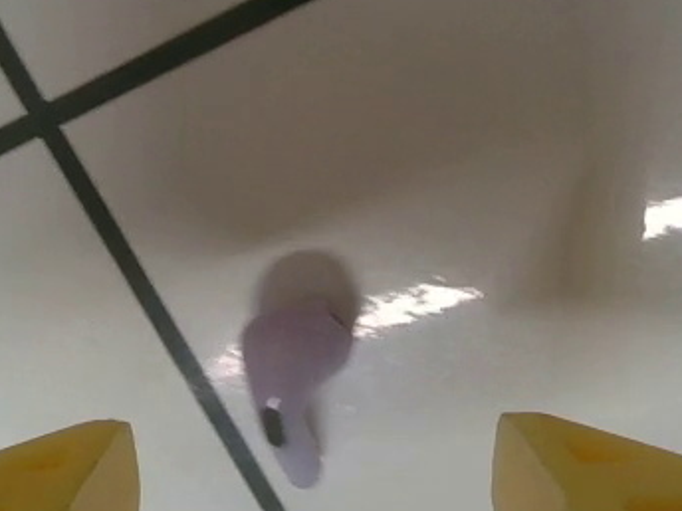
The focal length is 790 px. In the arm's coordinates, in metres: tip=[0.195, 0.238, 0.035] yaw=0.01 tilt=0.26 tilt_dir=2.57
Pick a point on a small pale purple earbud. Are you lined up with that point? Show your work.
Small pale purple earbud: at (294, 347)
Spot straight below the gripper: (350, 342)
Offset right in the image: about -0.008 m
Offset up in the image: about -0.002 m
Image right, in the arm's axes = (cos(yaw), sin(yaw)) = (cos(0.01), sin(0.01)) = (1.000, 0.010)
Image up, in the arm's axes = (-sin(yaw), cos(yaw)) = (-0.010, 1.000)
Move = offset right * image right + offset up * image up = -0.008 * (1.000, 0.010) + (-0.002) * (-0.010, 1.000) = (-0.008, -0.002) m
New position = tip + move = (0.195, 0.238) + (-0.008, -0.002) = (0.187, 0.236) m
Distance to move = sqrt((-0.008)^2 + (-0.002)^2) = 0.008 m
Lined up (within 0.02 m)? 0.008 < 0.02, so yes
